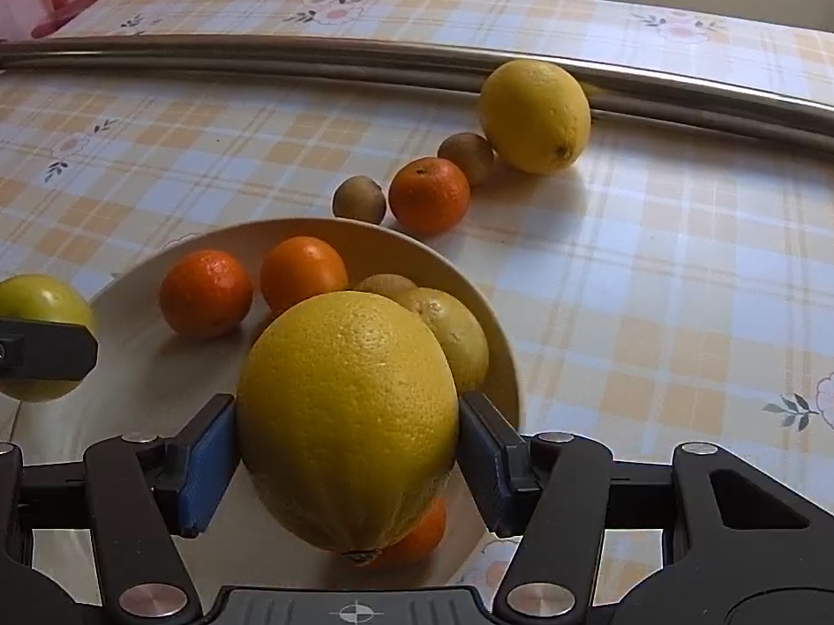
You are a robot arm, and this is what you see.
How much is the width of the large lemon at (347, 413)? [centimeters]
4.2 cm.
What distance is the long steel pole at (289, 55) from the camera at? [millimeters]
426 mm.
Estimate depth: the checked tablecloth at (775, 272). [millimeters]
257 mm.
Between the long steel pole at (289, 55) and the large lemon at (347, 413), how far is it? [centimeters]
35.3 cm.
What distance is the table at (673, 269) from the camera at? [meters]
0.271 m.
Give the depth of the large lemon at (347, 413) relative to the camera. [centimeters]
11.3 cm.
